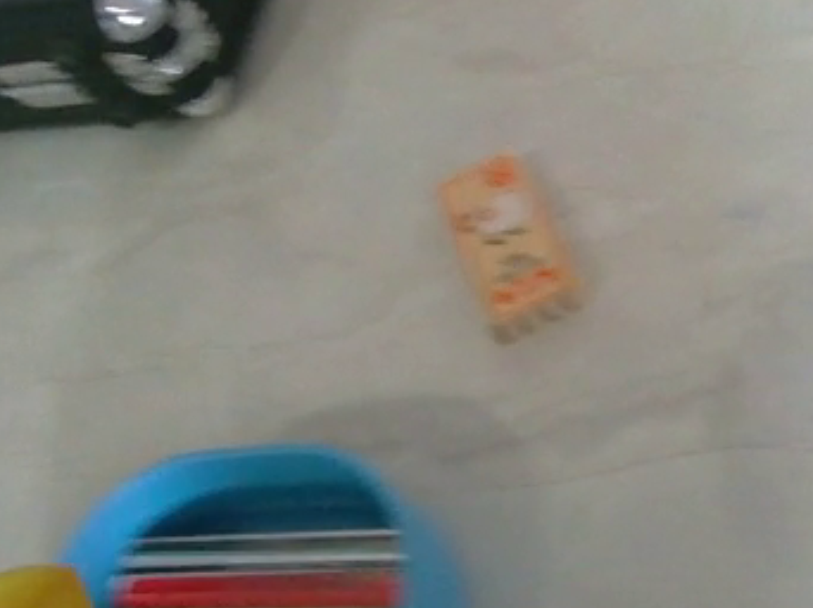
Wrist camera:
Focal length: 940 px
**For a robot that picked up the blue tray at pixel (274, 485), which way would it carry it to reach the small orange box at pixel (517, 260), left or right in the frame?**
Right

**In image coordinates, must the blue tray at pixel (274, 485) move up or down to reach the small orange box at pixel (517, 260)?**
Up

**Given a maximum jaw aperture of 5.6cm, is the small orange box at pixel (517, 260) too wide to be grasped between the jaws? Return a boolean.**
False

